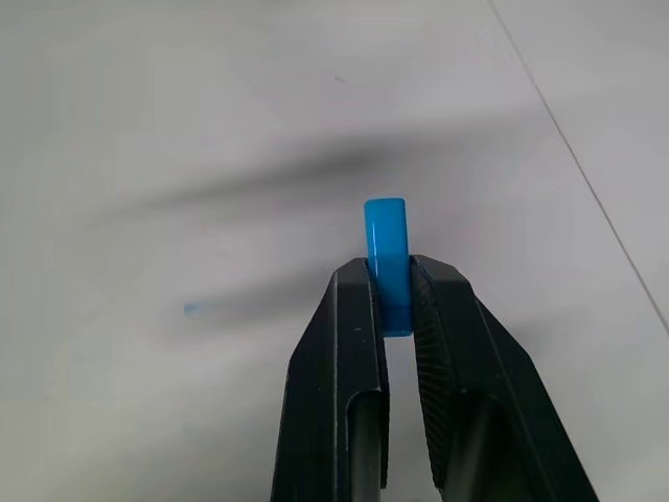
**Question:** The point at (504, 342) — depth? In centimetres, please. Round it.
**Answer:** About 7 centimeters.

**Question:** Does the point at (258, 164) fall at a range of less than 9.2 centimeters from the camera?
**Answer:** No.

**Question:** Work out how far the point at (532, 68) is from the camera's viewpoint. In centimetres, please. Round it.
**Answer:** About 23 centimeters.

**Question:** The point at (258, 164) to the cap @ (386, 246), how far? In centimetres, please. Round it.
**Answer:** About 9 centimeters.

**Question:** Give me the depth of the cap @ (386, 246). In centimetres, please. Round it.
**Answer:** About 9 centimeters.

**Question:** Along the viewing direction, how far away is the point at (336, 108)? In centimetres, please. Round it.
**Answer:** About 18 centimeters.

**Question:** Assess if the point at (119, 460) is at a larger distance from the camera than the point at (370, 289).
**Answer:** Yes.

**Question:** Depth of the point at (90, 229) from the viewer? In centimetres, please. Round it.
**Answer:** About 14 centimeters.

